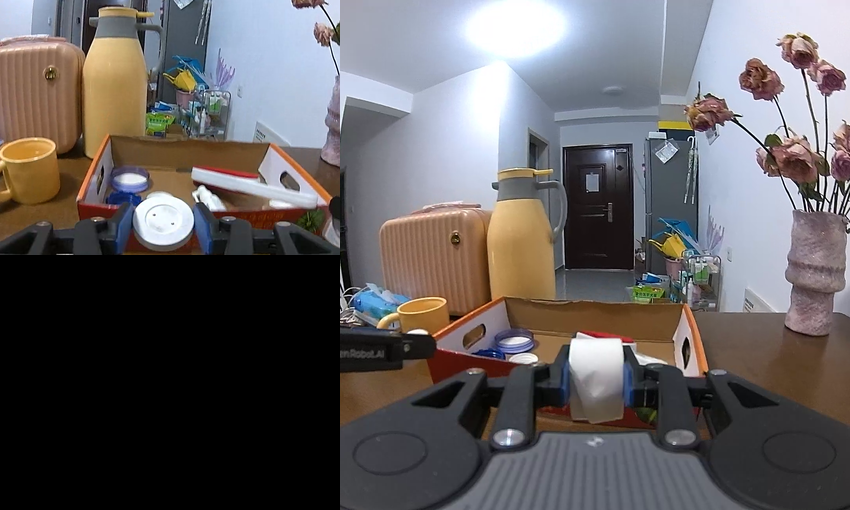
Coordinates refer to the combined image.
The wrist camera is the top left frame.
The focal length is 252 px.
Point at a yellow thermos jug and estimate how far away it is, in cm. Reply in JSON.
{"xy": [116, 94], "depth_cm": 47.7}
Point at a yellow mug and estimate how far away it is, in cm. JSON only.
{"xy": [26, 170], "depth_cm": 32.9}
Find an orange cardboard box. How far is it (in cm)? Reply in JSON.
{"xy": [290, 173], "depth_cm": 40.2}
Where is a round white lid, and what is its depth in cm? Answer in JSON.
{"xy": [164, 219], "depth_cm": 13.4}
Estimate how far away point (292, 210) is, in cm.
27.4
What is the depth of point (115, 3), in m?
4.114
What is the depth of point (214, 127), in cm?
218.9
